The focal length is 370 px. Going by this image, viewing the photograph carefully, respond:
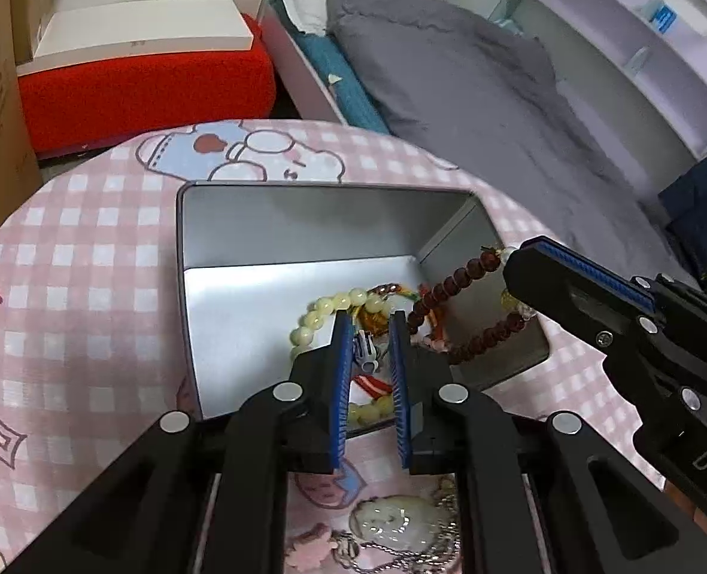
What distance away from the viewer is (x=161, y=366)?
5.81 inches

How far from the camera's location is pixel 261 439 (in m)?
0.070

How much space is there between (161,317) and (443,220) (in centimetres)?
15.2

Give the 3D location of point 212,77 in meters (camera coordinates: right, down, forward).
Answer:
(-0.391, -0.548, 0.830)

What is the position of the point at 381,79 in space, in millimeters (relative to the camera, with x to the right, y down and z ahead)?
(61, -479, 761)

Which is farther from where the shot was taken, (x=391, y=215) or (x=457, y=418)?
(x=391, y=215)

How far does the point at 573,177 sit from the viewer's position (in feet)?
2.754

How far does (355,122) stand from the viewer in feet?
2.472

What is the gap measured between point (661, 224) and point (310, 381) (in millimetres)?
1495

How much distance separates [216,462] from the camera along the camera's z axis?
72 millimetres

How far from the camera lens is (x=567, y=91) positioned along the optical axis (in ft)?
4.213

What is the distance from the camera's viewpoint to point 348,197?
0.152 metres

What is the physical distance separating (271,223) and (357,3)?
100.7cm

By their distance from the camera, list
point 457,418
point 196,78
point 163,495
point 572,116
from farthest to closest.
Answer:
1. point 572,116
2. point 196,78
3. point 457,418
4. point 163,495

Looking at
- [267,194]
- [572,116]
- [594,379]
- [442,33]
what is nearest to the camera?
[267,194]

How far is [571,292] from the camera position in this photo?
9.5 cm

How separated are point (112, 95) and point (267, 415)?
100.7 centimetres

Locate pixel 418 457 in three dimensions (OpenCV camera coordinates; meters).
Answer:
(0.013, 0.036, 0.071)

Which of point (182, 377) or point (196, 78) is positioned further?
point (196, 78)

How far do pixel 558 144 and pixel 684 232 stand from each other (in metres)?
0.593

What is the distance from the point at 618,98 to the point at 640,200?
1.430ft

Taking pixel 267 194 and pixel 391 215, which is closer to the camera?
pixel 267 194

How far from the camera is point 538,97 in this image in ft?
3.370
